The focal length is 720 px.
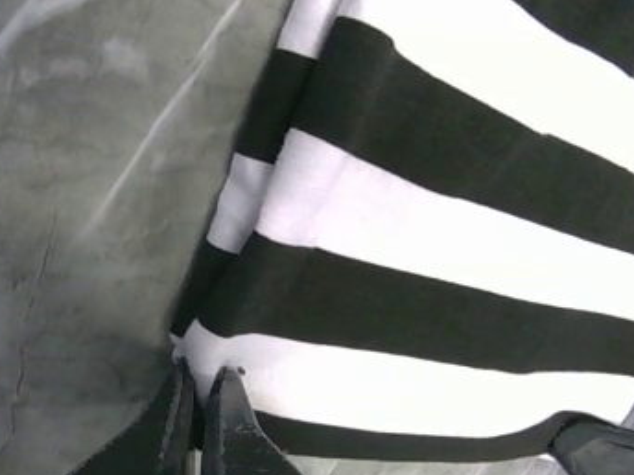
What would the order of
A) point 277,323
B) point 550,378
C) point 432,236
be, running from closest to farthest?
point 277,323 < point 432,236 < point 550,378

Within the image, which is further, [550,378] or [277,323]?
[550,378]

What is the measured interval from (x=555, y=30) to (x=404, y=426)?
104 millimetres

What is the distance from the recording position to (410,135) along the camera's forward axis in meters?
0.157

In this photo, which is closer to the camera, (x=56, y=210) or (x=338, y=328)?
(x=56, y=210)

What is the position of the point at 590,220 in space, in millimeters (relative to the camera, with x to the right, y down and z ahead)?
(76, -4, 211)

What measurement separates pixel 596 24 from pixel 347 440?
0.383 feet

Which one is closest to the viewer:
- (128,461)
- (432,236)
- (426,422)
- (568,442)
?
(128,461)

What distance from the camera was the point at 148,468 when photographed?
0.087m

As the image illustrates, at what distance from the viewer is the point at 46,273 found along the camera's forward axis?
121 millimetres

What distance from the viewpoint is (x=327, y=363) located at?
0.544 ft

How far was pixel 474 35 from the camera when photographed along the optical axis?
0.519 ft

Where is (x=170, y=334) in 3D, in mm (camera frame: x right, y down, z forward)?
(-30, 20, 143)

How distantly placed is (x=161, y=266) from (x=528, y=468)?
187 millimetres

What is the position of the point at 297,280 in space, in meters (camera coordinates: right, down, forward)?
(-0.004, 0.009, 0.151)

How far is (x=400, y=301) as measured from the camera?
17.3 centimetres

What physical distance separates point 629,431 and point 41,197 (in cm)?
21.5

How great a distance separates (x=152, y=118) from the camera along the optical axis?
0.407 feet

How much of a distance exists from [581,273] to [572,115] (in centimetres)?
5.1

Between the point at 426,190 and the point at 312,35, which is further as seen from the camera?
the point at 426,190

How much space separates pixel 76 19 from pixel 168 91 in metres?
0.020

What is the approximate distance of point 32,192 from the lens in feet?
0.376

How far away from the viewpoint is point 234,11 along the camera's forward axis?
127 millimetres
